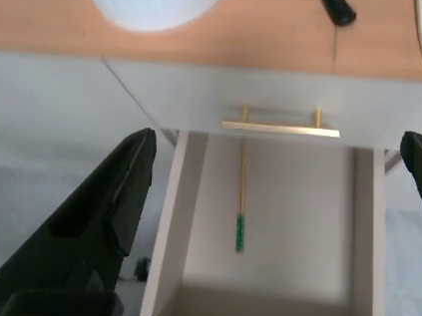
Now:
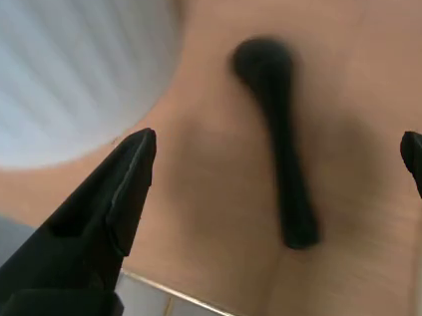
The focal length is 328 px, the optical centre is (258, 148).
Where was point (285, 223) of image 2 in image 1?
[332, 15]
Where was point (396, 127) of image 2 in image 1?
out of view
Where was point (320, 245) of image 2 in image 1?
[356, 21]
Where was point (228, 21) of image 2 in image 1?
out of view
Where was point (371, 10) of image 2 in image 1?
out of view
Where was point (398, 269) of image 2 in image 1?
[406, 22]
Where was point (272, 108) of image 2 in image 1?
out of view
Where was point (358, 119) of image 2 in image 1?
out of view
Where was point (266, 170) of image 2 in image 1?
out of view
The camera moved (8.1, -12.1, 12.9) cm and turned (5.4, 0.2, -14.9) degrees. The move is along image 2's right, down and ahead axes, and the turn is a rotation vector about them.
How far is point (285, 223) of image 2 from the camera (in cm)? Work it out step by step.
In image 1: (332, 15)
Lens distortion: small
Without the rotation = (332, 15) rotated by (-5.4, -0.2, 14.9) degrees = (355, 72)
Shift in y = 72 - 223 = -151 px
Pixels from centre = 72 - 148 = -76 px
Depth = (focal length * move down - pixels from centre * move ahead) / shift = (328 * (-12.1) - (-76) * 12.9) / (-151) = (-3968.8 - (-980.4)) / (-151) = -2988.4 / (-151) = 19.8 cm
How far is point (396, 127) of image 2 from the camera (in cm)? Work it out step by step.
In image 1: out of view, so can't triangulate
Estimated depth ≈ 23.7 cm
